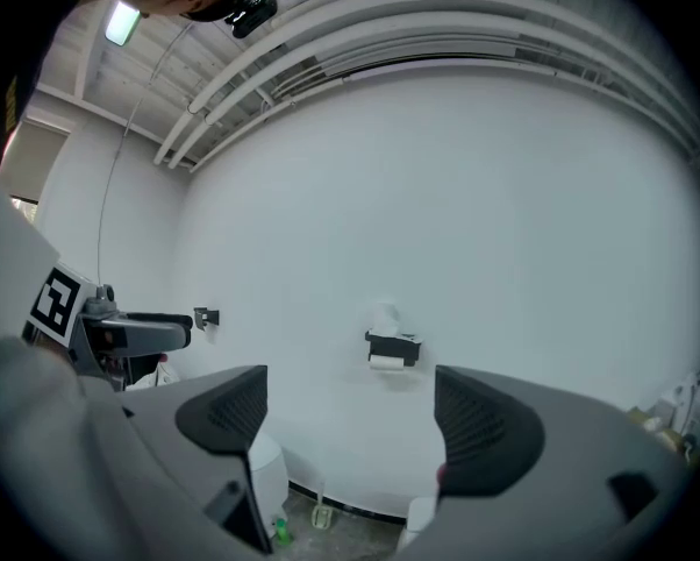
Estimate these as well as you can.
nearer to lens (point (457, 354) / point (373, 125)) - Point (457, 354).
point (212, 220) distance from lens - 1.049 meters.
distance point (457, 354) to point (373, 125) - 0.997 meters.
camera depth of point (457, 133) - 0.520 meters.
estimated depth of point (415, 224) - 0.567 meters.
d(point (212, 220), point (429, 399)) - 1.633 meters.
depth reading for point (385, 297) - 0.587 meters.
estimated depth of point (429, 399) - 0.506 meters.
